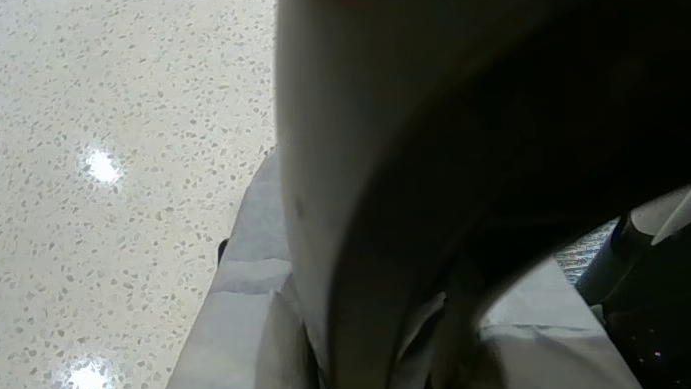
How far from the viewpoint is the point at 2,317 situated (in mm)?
328

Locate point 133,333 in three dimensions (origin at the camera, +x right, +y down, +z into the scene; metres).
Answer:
(-0.103, 0.068, 0.309)

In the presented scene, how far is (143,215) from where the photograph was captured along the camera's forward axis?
0.343 meters

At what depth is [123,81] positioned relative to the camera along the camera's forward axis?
395 mm

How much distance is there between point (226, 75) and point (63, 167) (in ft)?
0.358

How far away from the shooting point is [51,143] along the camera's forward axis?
38.1cm

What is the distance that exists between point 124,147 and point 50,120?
2.45 inches

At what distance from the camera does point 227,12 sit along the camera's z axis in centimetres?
40.6

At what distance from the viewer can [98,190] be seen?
357 mm

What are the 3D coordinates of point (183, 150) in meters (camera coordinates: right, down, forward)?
(-0.090, -0.024, 0.359)

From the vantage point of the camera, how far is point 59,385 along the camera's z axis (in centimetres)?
30.3

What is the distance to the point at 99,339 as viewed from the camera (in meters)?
0.311

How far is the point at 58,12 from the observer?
0.441m

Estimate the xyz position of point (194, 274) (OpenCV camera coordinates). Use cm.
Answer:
(-7.5, 4.0, 31.9)
